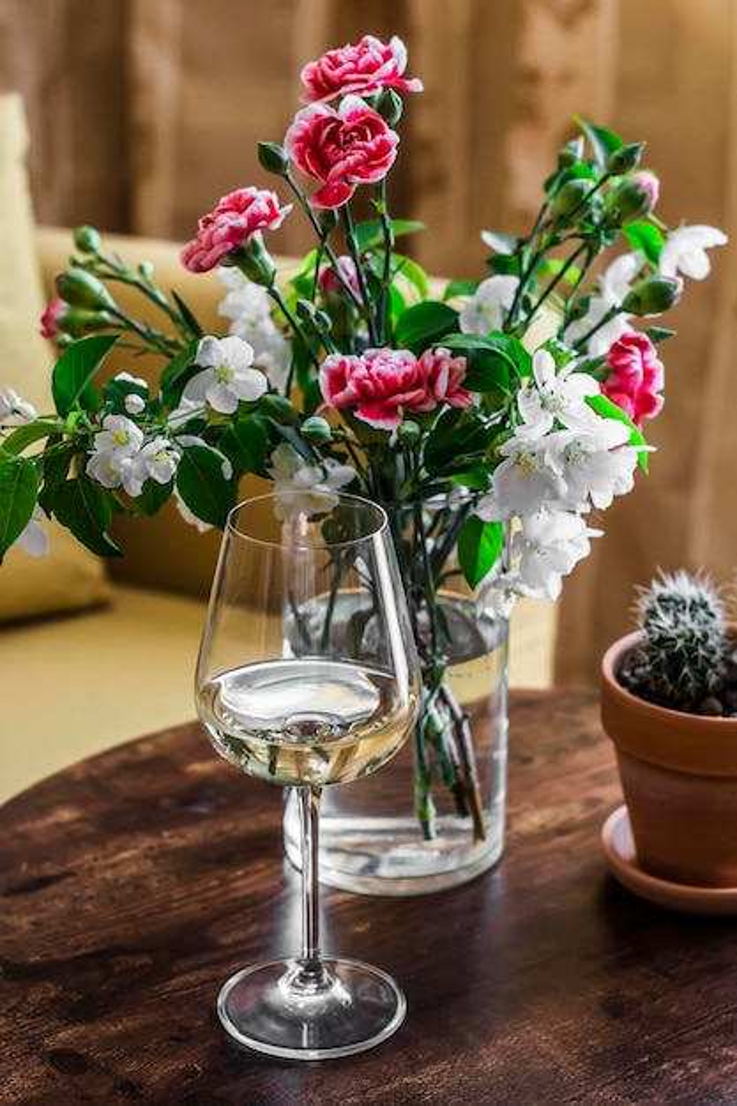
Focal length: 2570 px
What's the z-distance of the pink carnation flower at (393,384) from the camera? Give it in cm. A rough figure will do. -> roughly 104 centimetres
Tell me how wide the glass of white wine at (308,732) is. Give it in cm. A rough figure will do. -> roughly 8 centimetres
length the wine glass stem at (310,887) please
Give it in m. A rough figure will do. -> roughly 0.08 metres
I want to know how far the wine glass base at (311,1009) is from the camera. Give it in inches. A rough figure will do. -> roughly 41 inches
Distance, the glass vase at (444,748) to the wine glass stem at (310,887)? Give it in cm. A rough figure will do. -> roughly 13 centimetres
